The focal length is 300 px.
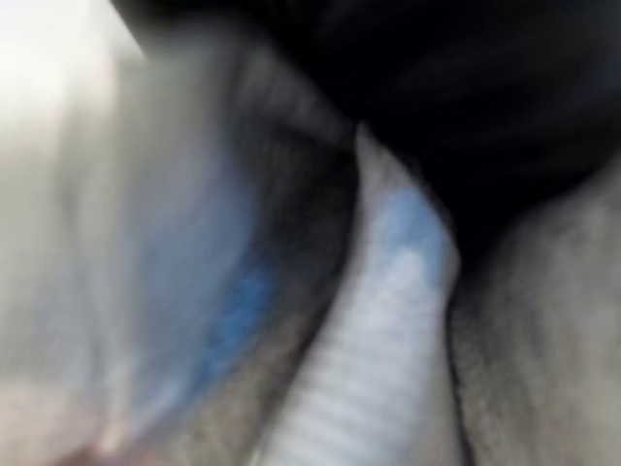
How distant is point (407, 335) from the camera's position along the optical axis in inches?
2.89

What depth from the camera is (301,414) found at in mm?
66

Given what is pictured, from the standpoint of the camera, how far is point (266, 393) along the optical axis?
7.1 cm

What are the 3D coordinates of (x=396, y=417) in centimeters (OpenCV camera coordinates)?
(1.7, 3.7, 6.7)

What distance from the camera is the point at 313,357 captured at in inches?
2.83

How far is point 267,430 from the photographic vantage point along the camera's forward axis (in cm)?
6.6

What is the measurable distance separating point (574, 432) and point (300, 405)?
0.065m

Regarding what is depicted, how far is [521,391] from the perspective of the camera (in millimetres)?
69

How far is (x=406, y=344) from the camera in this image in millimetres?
73

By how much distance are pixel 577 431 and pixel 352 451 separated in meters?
0.054

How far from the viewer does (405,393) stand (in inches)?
2.71

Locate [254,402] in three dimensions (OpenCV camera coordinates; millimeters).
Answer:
(-14, 35, 70)

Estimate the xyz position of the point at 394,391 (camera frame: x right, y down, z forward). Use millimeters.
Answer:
(17, 32, 68)

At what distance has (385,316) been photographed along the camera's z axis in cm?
7.4
